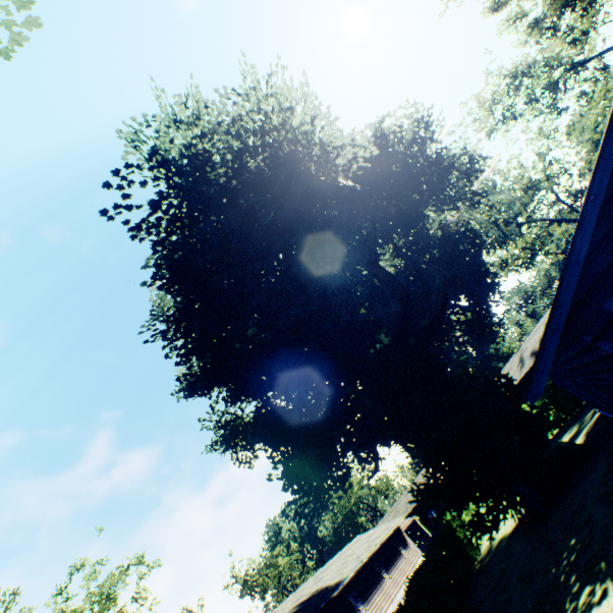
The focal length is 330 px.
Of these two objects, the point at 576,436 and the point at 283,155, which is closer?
the point at 283,155

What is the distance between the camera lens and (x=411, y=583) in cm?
1264

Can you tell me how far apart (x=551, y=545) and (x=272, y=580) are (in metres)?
70.1

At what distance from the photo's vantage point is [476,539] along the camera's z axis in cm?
1459

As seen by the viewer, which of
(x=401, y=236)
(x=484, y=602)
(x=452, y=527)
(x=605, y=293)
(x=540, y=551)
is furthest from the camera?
(x=401, y=236)

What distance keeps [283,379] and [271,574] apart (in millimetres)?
65966

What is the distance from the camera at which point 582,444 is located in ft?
52.4

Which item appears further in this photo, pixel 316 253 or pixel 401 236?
pixel 401 236

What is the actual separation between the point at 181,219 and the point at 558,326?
12.4 metres

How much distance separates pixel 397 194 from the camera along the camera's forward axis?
18230 mm

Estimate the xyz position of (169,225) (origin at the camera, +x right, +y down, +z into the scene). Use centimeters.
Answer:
(-558, -329, 1348)

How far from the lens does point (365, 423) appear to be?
18627 mm

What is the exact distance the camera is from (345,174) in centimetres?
1330

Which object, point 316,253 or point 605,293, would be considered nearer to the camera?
point 605,293

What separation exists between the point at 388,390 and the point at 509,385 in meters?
5.81

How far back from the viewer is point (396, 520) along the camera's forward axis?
33.6 m

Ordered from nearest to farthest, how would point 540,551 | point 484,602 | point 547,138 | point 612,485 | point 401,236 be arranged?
point 612,485, point 540,551, point 484,602, point 401,236, point 547,138

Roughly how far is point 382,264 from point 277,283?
11.4 meters

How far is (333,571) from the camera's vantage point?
26780 millimetres

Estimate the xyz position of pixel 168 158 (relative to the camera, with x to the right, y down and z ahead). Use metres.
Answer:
(-5.33, -5.72, 12.85)

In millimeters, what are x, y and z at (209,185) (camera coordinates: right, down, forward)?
(-4122, -5103, 14021)

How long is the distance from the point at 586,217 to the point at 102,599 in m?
35.4

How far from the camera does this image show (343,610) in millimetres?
22400
